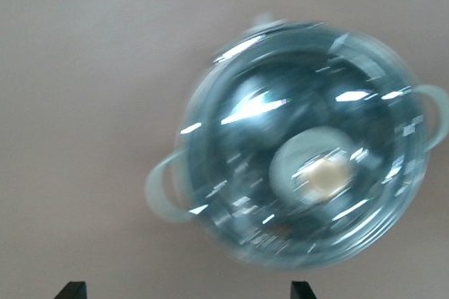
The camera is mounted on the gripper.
Operator: Can you tell whether the lid @ x=302, y=136 is broader than 20 cm? Yes or no?
Robot: Yes
Operator: Estimate how far from the lens the lid @ x=302, y=136 is.
Robot: 35.2 cm
